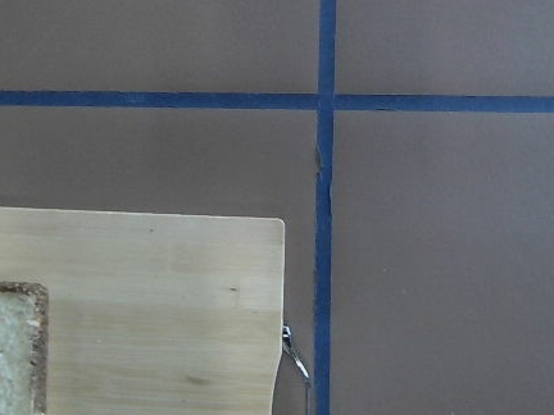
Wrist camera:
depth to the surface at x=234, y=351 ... 0.365 m
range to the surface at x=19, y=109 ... 0.377 m
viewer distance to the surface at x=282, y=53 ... 0.379 m
